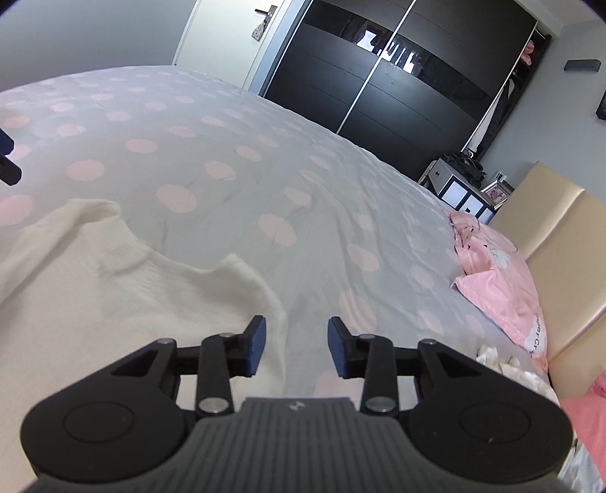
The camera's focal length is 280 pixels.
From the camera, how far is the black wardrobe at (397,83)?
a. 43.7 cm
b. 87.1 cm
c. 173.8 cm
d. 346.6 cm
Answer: c. 173.8 cm
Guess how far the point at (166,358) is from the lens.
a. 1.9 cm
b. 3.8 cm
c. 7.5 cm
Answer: c. 7.5 cm
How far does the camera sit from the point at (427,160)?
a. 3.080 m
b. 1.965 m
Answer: b. 1.965 m
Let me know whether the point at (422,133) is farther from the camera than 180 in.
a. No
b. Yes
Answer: a. No
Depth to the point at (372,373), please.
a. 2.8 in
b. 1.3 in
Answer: a. 2.8 in
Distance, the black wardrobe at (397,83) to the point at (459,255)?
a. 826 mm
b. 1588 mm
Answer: b. 1588 mm
